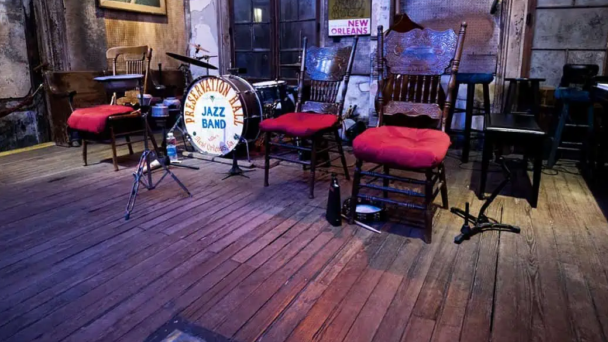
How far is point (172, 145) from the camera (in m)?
3.906
